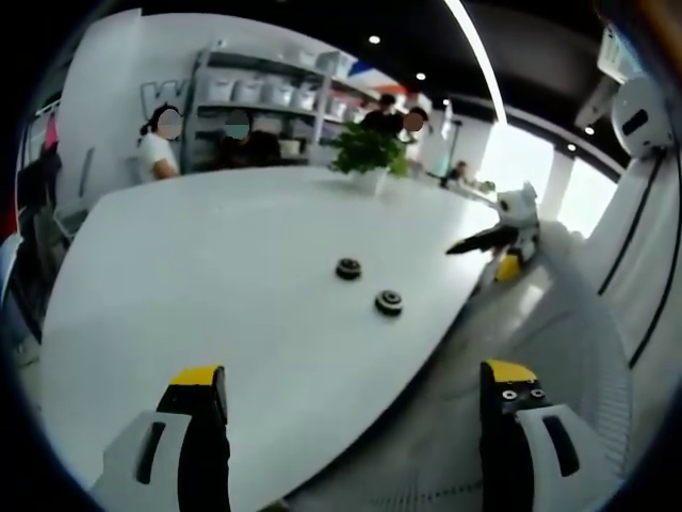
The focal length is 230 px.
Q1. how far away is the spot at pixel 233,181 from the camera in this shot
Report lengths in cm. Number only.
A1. 80.6

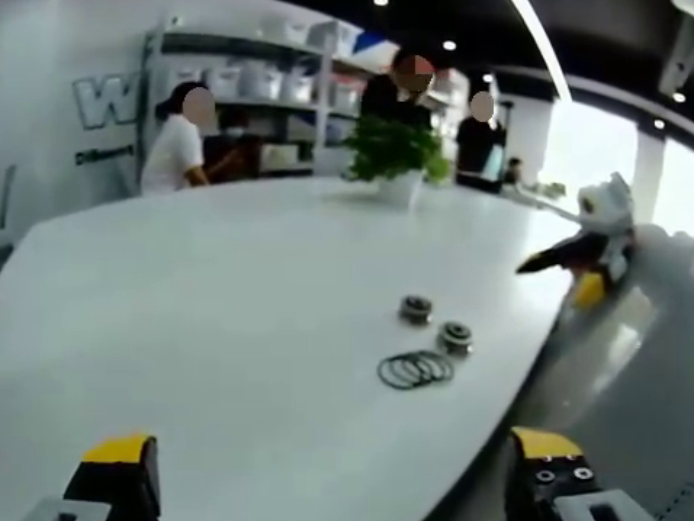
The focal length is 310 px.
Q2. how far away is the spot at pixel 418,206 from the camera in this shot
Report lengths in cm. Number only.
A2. 103.1

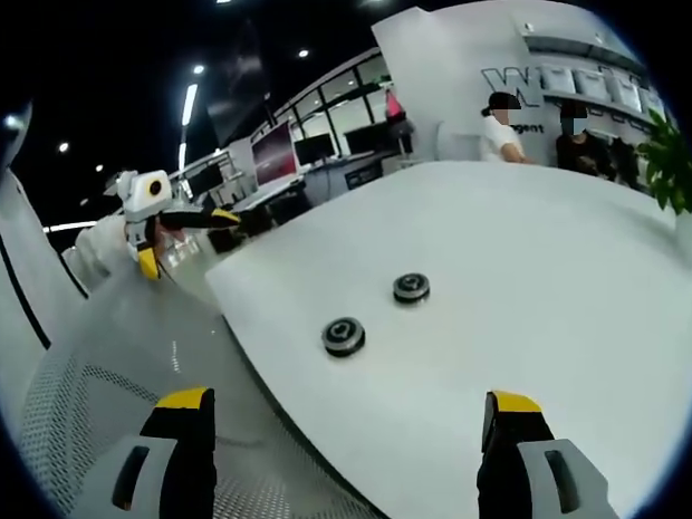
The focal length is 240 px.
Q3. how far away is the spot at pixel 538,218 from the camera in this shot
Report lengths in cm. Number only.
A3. 34.4

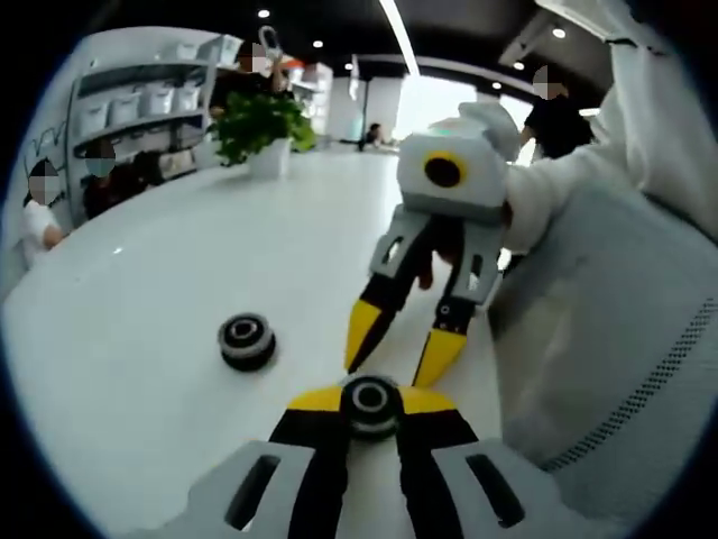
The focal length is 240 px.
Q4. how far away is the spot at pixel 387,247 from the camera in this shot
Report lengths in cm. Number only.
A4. 17.0

